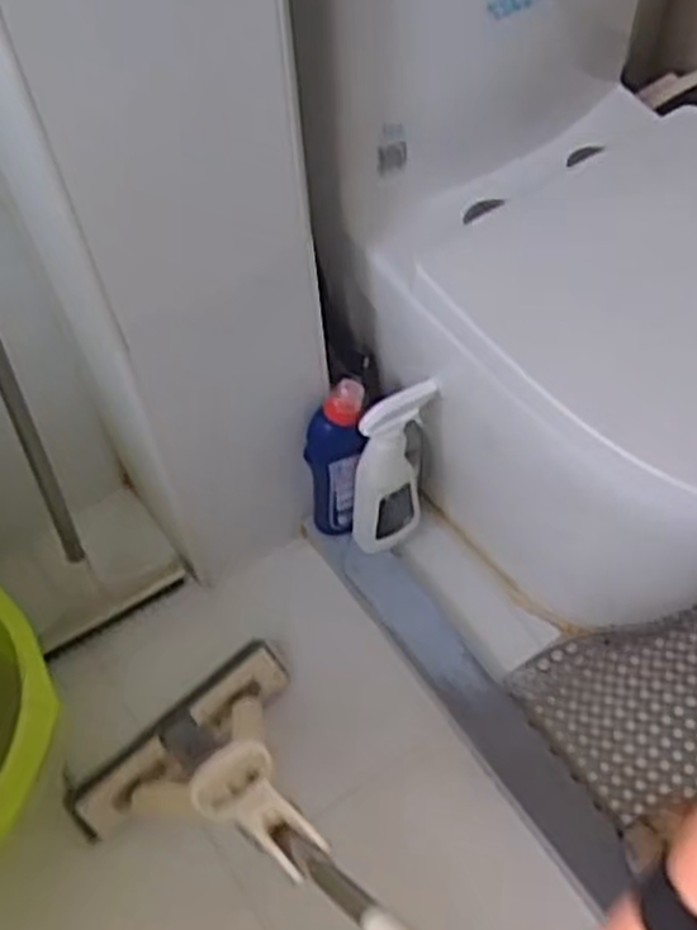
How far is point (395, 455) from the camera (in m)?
1.13
